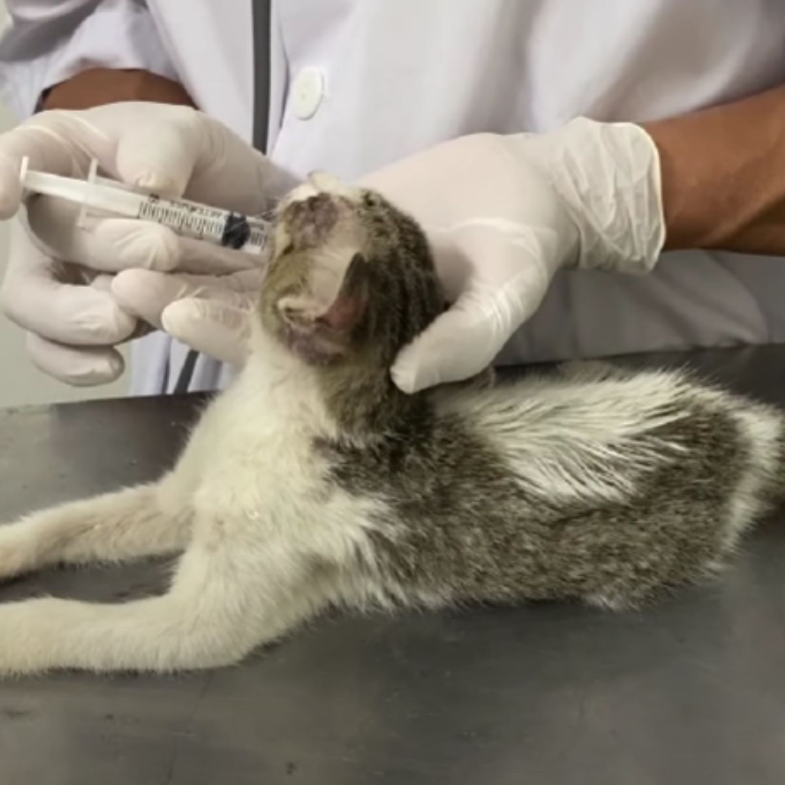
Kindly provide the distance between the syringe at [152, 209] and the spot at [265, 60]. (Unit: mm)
148

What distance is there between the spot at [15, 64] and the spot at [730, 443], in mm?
468

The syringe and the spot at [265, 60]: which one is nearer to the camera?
syringe

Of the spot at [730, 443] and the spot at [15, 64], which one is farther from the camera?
spot at [15, 64]

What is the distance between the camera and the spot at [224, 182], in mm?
782

